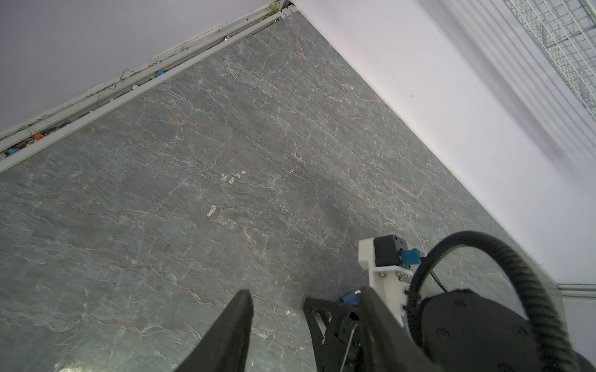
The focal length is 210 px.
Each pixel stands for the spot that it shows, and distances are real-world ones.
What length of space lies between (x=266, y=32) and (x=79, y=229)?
435mm

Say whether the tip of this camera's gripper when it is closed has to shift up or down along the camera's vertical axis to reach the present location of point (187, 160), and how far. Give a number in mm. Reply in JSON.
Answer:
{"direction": "up", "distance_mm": 80}

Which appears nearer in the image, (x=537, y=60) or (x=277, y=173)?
(x=277, y=173)

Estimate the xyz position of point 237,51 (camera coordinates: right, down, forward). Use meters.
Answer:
(-0.119, -0.227, 0.385)

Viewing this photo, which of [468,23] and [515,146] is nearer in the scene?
[468,23]

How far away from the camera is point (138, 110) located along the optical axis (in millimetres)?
278

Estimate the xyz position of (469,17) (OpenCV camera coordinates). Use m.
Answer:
(0.328, -0.304, 0.409)

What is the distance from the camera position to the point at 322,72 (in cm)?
47.6

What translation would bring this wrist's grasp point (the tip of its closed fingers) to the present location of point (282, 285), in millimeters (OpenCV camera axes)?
(-26, 80, 191)

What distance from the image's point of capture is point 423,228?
0.454 m

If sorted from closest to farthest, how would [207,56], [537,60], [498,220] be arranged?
[207,56] → [537,60] → [498,220]

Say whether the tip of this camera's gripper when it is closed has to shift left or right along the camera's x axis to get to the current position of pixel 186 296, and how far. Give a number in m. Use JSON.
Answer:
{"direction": "left", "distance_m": 0.130}

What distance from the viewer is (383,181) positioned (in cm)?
44.7

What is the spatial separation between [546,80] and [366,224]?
0.452 metres

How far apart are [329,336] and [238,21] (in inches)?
20.35

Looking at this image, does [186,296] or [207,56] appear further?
[207,56]

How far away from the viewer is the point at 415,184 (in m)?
0.493

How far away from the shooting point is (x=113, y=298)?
21.0 centimetres

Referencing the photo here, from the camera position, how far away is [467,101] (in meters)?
0.495

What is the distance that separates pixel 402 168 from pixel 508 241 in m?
0.428

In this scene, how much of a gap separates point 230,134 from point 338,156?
0.203 m

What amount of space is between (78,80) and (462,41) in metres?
0.647

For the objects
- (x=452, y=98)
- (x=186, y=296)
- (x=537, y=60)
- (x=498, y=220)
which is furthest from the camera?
(x=498, y=220)

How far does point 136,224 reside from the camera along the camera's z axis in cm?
23.7

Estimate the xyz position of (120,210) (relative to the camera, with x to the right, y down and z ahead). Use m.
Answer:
(-0.204, 0.028, 0.235)

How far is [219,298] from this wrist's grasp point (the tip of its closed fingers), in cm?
19.9

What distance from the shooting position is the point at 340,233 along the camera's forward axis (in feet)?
1.166
